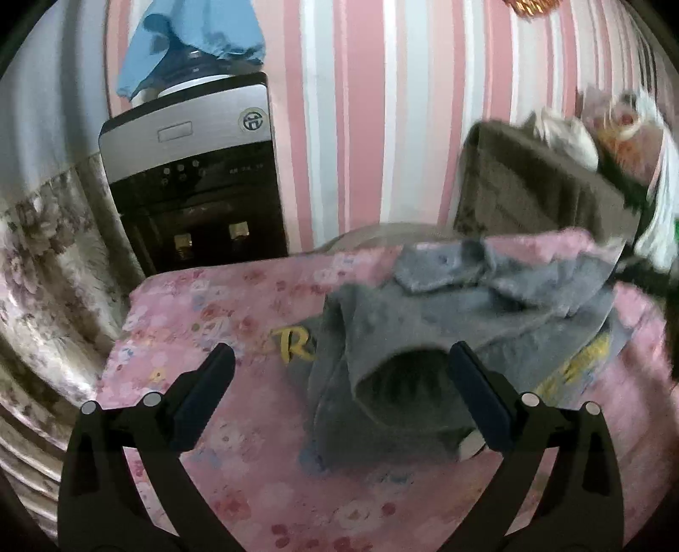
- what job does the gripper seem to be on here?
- handling clothes, maybe folding
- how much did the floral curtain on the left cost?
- can't tell from a photo
- how far away is pixel [180, 93] from the camera in this shot
Give it in cm. Format: JSON
- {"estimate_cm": 30.4}
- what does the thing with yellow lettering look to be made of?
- soft grey fabric
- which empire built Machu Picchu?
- The Inca Empire built it in the 15th century.
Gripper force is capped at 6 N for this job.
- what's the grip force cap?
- 6 N
- What is the depth value of pixel [531, 227] in cm? Format: JSON
- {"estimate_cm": 60.6}
- How far does the spot at [446, 306] sit from pixel [526, 462] in cm? Format: JSON
- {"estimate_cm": 22.9}
